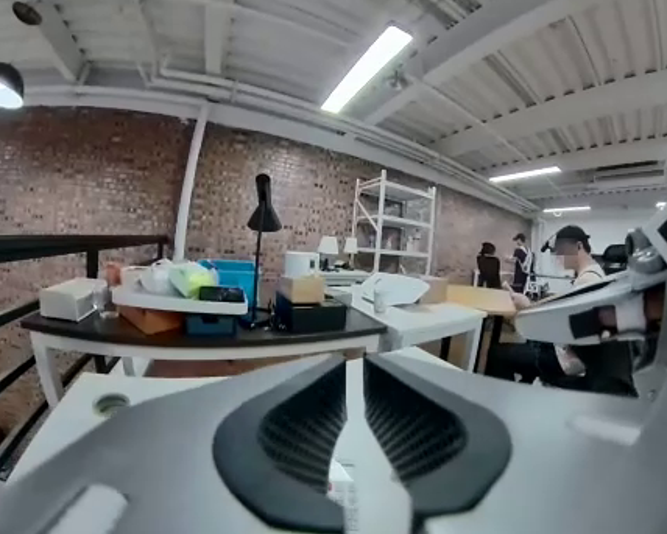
the spot at x=265, y=270 distance from viewpoint: 2.7m.
the spot at x=253, y=64 vs the spot at x=155, y=335 nearer camera: The spot at x=155, y=335.
the spot at x=321, y=156 distance from lens: 2.9m.
the spot at x=407, y=232 depth from viewpoint: 3.5m.
